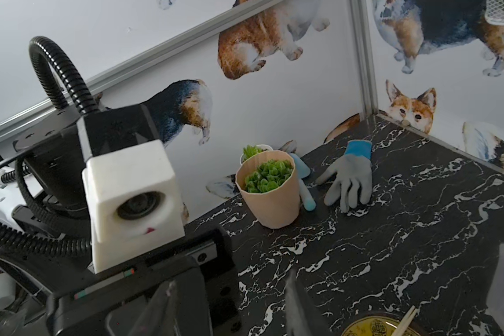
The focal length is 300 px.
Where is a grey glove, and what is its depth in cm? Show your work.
Pixel: (353, 166)
Opposite edges: (318, 177), (371, 176)
Span in pixels = sqrt((371 - 318)**2 + (177 - 176)**2) = 53 px
Actual span ~ 12.0 cm
Depth = focal length * actual span / span in pixels = 300 * 12.0 / 53 = 67.9 cm
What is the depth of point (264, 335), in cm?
50.8
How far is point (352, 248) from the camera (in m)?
0.576
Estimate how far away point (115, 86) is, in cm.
66.0
